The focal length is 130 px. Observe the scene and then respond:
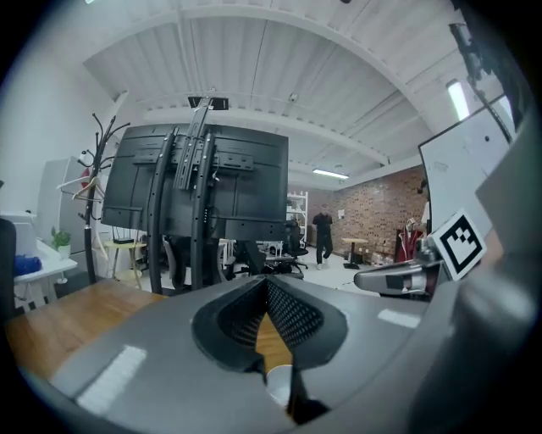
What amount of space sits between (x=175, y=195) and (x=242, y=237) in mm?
378

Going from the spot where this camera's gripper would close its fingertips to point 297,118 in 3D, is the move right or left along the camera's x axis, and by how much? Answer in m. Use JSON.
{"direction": "right", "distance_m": 0.511}

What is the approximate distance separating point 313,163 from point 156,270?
3976 millimetres

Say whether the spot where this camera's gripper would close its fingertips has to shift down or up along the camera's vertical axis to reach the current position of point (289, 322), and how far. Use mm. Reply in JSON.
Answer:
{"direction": "down", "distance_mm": 25}

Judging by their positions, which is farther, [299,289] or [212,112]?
[212,112]

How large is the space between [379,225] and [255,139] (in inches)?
162.16

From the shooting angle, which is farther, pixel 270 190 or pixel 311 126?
pixel 311 126

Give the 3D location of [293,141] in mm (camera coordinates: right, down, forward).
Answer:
(559, -1617, 2511)

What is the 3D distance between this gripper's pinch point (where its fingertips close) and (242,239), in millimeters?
492

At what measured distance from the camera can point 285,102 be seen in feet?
5.025

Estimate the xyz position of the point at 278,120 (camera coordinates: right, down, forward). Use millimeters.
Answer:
(175, -1569, 1824)

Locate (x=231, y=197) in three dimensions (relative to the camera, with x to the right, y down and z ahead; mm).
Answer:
(-177, -91, 612)

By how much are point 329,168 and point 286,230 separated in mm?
3792

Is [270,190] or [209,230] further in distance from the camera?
[270,190]

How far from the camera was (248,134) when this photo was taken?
2.206ft

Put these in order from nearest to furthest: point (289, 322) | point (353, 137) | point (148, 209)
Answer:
point (289, 322) < point (148, 209) < point (353, 137)

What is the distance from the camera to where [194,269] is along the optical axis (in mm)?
438

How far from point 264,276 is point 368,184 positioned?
4.732 metres

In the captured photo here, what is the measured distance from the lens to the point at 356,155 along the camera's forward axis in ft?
8.805

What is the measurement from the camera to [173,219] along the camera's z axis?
0.512 meters

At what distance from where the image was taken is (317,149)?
9.000 feet

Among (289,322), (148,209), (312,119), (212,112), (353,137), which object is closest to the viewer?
(289,322)

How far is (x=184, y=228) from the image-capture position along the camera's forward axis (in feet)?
1.704

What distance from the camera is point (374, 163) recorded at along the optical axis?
2.815m

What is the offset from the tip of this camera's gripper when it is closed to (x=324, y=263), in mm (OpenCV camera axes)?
(1519, 1222, 3022)

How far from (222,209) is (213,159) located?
236 mm

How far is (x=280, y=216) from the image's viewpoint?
664mm
